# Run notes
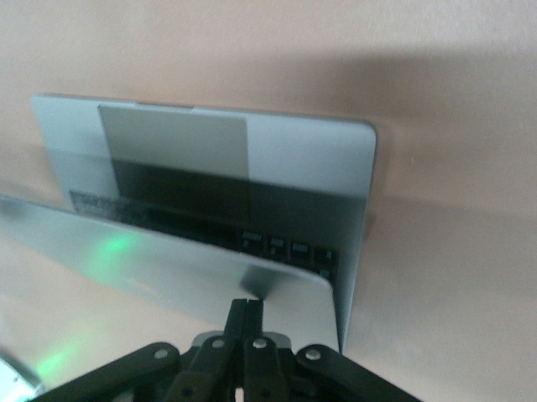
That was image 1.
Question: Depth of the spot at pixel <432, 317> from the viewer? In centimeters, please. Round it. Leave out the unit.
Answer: 23

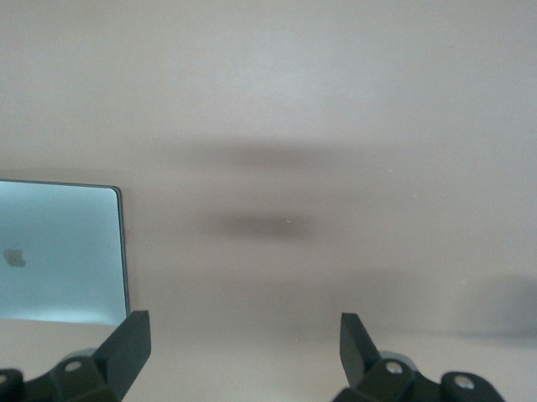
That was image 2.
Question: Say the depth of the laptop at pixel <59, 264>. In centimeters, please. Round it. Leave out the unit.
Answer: 46

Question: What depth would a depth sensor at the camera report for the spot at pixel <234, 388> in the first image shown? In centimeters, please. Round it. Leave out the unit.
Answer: 12

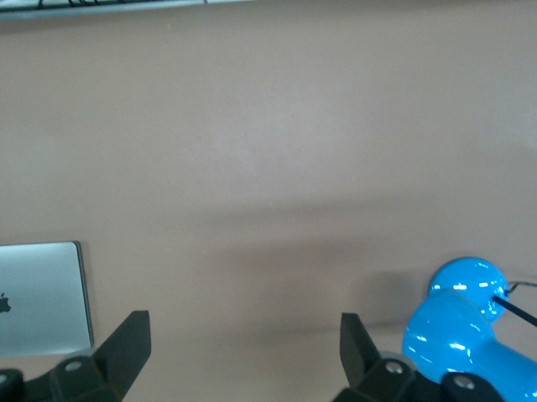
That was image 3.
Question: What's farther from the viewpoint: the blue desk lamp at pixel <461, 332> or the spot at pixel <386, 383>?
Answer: blue desk lamp at pixel <461, 332>

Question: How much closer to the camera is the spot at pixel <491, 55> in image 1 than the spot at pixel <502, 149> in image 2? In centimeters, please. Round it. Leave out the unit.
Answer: 25

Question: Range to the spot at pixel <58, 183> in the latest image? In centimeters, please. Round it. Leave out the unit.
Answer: 58

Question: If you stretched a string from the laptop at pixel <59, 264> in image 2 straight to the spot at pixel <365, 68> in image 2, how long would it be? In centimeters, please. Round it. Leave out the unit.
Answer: 49

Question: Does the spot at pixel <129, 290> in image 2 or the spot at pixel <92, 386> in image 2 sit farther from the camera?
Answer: spot at pixel <129, 290> in image 2

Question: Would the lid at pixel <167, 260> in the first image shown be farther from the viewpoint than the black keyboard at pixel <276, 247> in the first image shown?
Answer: Nope

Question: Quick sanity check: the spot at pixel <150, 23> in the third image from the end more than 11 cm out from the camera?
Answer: Yep

